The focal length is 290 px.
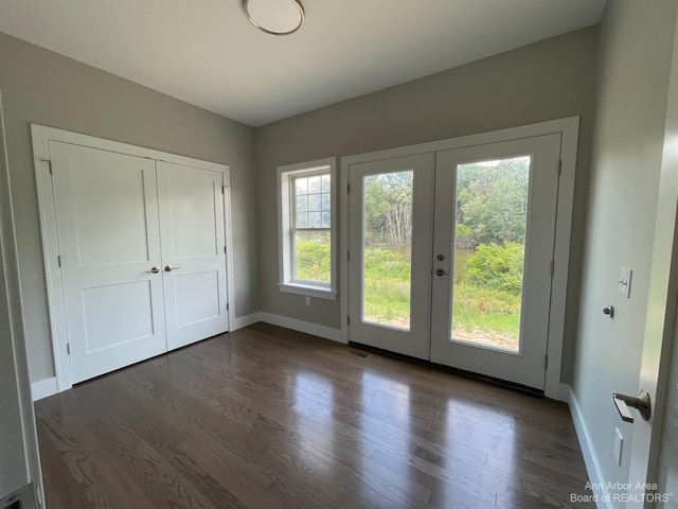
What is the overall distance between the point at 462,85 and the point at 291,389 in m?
2.86

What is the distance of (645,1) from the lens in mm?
1184

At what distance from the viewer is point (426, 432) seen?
6.11 ft

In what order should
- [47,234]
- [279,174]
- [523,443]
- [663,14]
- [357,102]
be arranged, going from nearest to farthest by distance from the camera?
[663,14], [523,443], [47,234], [357,102], [279,174]

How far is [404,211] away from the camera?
2.77 meters

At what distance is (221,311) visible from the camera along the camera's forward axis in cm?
355

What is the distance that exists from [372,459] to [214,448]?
0.94 m

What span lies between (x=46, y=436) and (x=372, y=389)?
2176mm

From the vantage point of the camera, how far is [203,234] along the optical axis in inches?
130

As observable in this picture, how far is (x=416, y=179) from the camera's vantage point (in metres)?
2.64

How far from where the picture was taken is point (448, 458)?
1.65 metres

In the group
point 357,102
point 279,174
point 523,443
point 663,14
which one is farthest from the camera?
point 279,174

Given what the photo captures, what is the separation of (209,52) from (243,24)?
45cm

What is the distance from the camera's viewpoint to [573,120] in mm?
2014

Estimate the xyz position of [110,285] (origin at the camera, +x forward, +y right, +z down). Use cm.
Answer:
(261, -205, 28)

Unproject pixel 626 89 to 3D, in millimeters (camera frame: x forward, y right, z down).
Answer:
(1373, 1357, -777)

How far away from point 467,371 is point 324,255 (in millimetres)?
1885

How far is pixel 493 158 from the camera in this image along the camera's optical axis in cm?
230

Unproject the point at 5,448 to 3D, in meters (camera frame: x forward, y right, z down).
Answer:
(0.43, -0.49, 0.28)

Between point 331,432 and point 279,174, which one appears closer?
point 331,432

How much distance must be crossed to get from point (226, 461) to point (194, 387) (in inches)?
36.5

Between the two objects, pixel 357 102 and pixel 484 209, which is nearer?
pixel 484 209

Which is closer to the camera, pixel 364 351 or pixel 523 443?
pixel 523 443
